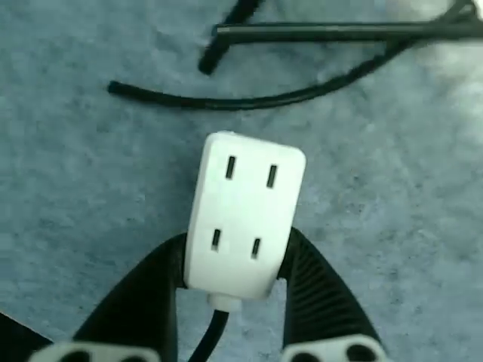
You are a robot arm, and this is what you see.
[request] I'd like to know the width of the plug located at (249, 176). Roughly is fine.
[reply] 3 cm
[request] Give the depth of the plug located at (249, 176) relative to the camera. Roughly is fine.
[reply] 11 cm
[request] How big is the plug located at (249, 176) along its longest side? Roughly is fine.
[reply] 6 cm
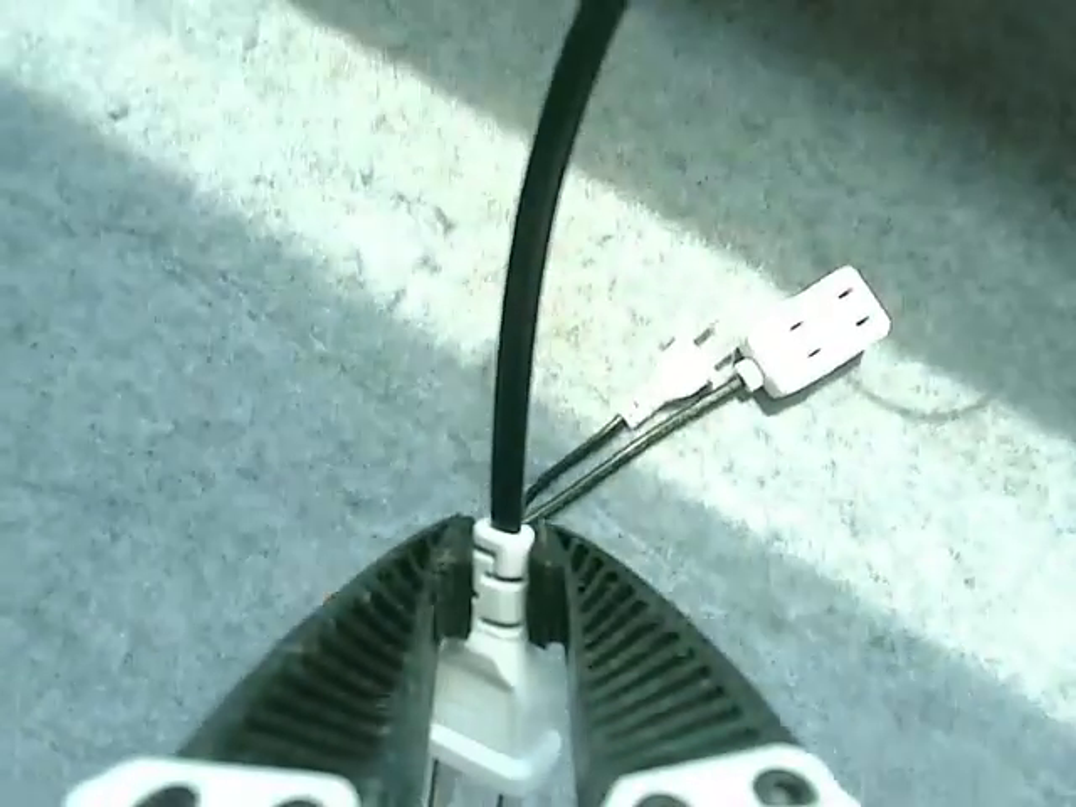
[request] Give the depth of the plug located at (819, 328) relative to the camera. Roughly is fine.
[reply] 28 cm
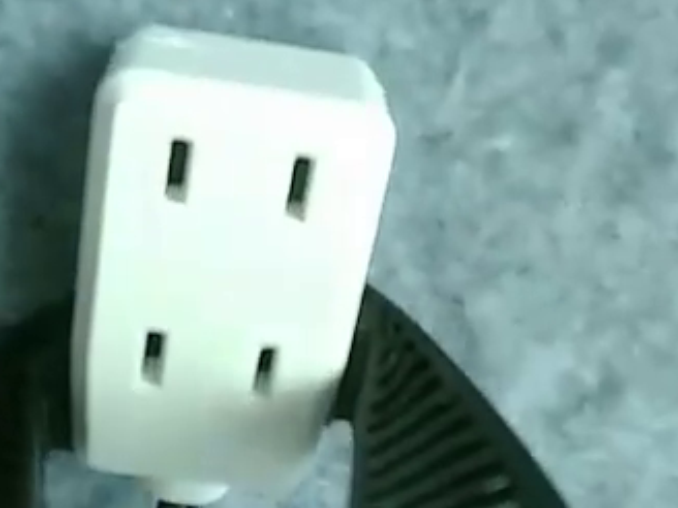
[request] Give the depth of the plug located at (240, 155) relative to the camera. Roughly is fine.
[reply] 9 cm
